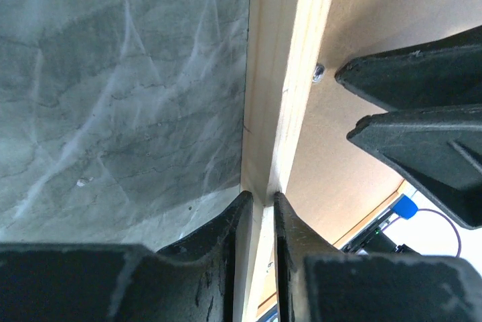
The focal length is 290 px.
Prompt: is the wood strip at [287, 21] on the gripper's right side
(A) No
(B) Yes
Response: B

